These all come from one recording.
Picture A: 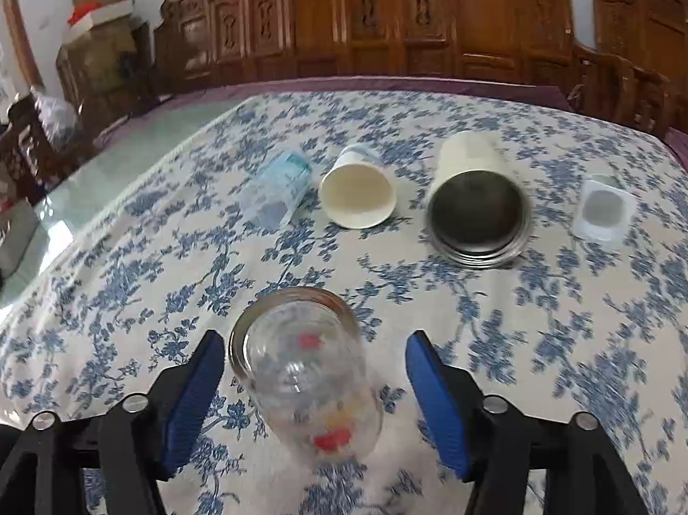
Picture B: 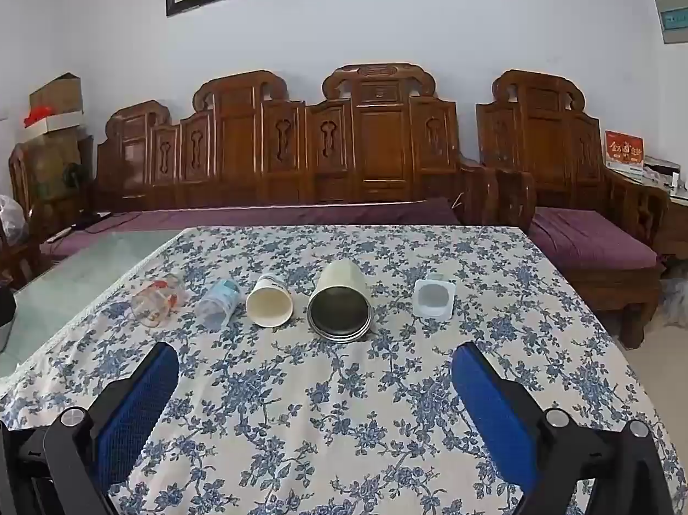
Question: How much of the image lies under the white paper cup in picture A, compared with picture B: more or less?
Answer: more

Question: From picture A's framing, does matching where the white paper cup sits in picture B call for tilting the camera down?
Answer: no

